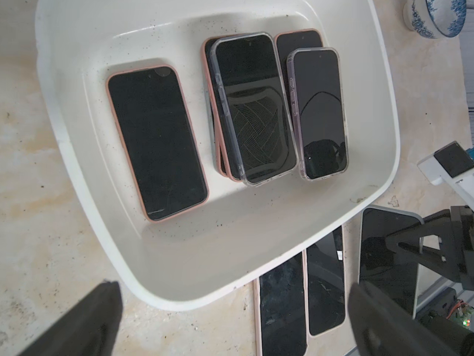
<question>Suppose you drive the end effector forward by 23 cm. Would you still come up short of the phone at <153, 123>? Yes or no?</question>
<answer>No.</answer>
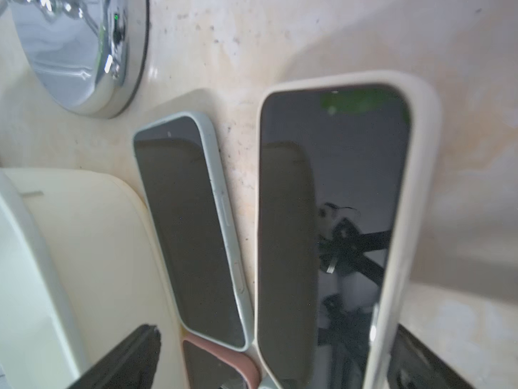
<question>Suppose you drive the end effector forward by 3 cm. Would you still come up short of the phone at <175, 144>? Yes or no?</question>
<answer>Yes.</answer>
